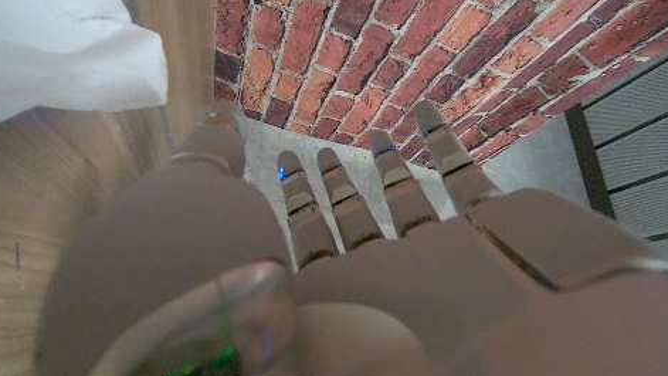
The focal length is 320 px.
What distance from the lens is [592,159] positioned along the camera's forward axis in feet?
4.498

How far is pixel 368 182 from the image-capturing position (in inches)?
38.01

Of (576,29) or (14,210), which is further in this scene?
(576,29)

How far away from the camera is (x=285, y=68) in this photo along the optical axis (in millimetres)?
686

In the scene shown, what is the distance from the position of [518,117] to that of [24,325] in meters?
0.921

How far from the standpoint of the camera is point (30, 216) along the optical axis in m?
0.194

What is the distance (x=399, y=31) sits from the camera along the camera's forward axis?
58.2 centimetres

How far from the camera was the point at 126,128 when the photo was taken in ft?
0.999

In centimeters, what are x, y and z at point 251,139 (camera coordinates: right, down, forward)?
(-23.8, -13.0, 90.8)

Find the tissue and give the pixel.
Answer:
(3, 4)

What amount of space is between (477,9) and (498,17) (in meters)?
0.044

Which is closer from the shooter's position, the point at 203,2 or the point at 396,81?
the point at 203,2

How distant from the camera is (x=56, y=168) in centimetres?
20.7

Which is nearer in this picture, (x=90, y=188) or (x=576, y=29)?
(x=90, y=188)

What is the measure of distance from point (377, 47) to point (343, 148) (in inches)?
14.98

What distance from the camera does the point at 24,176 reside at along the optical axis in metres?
0.180

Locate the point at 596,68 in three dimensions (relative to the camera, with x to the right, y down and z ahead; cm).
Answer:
(53.0, -22.2, 62.5)

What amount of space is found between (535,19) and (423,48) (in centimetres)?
19.2
